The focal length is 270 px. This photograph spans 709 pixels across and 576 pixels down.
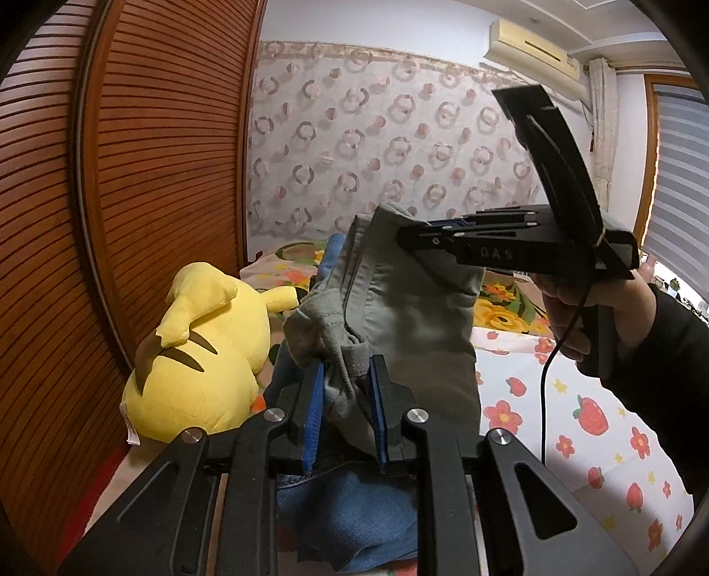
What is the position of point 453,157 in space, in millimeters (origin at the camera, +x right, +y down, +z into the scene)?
(709, -951, 1572)

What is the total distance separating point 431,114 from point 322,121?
718 mm

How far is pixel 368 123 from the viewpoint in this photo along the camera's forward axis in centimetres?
150.5

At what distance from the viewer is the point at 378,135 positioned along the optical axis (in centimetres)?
154.2

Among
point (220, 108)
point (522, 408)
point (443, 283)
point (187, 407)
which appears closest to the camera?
point (443, 283)

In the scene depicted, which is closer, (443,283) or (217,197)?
(443,283)

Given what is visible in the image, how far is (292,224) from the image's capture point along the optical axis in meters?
1.865

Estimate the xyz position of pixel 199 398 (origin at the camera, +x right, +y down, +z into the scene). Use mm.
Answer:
(-196, 131, 311)

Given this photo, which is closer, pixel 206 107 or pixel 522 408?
pixel 522 408

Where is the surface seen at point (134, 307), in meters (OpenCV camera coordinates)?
(-0.450, 0.015, 0.452)

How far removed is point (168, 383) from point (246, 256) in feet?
2.843

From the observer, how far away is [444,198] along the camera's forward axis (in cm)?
171.3

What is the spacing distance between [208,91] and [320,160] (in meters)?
1.183

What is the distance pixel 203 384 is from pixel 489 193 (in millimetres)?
1978

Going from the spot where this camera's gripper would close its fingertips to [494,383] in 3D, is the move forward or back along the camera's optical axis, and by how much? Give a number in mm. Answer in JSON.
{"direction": "forward", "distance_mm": 170}

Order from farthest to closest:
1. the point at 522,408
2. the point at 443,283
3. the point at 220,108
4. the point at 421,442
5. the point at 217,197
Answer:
the point at 217,197 > the point at 220,108 > the point at 522,408 > the point at 443,283 > the point at 421,442

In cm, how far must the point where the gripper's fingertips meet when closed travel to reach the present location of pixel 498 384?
26.4

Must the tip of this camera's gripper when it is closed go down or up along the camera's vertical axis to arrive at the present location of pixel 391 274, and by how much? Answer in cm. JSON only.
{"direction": "up", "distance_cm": 5.1}

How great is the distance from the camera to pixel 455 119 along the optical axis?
1.438 meters

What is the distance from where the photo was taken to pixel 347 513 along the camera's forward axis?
99 millimetres

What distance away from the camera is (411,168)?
163.8 centimetres

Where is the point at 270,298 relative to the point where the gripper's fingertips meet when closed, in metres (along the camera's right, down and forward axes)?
(-0.162, -0.037, 0.435)

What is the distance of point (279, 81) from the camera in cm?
135.4

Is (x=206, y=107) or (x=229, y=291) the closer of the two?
(x=229, y=291)

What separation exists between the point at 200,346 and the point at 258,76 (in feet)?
6.159

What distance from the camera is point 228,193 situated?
0.840 m

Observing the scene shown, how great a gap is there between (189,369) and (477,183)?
1934 mm
